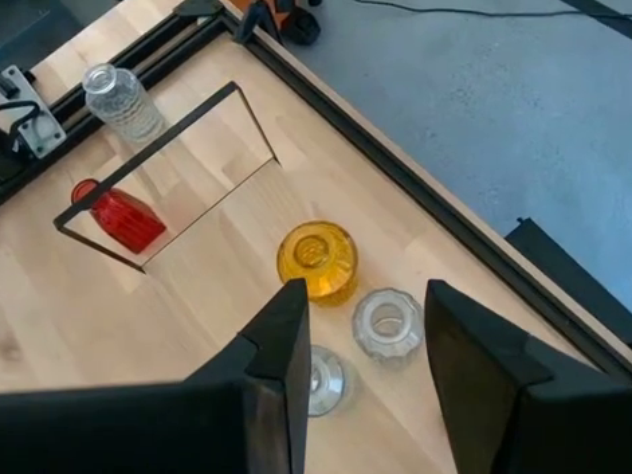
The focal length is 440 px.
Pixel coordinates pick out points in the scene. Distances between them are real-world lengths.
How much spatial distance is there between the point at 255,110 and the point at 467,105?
111.0 centimetres

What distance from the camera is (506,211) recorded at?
4.379 ft

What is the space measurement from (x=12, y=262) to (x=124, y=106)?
0.266 m

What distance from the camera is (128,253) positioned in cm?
55.2

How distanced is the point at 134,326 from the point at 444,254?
14.98 inches

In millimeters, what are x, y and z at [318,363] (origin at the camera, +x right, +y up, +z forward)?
(2, -89, 306)

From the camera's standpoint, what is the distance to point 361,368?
426 mm

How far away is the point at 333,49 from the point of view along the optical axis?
1684mm

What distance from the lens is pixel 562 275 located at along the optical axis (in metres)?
0.736

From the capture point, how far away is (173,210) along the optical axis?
1.890ft

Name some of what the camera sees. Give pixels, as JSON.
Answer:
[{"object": "clear jar", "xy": [385, 325]}]

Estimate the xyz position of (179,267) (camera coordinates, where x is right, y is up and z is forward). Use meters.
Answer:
(-0.154, -0.035, 0.496)

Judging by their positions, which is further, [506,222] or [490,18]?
[490,18]

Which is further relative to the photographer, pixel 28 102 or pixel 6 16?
pixel 6 16

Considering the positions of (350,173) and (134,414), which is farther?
(350,173)

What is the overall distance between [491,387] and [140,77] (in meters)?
0.700

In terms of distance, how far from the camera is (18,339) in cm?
56.2

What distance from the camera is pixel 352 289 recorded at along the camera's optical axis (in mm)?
433
